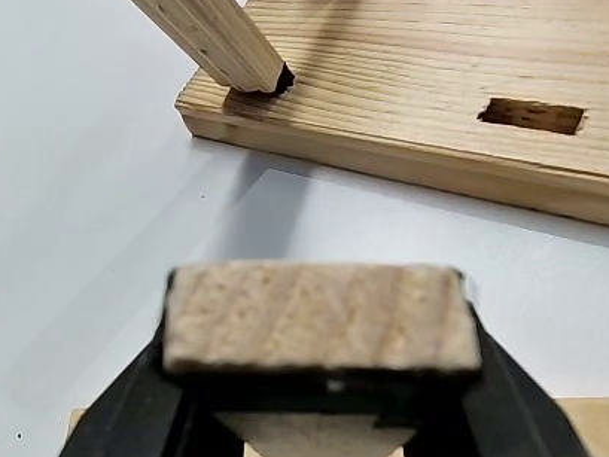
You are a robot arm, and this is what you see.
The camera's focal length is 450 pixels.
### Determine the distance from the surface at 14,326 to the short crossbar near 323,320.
Roughly 23.6 cm

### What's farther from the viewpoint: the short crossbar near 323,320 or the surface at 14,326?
The surface at 14,326

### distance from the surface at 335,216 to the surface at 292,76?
Roughly 7.8 cm

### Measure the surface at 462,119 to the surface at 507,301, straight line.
Roughly 7.7 cm

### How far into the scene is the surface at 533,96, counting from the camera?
Roughly 18.6 cm

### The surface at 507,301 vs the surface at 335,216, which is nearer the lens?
The surface at 507,301

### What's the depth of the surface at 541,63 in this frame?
Roughly 19.4 cm

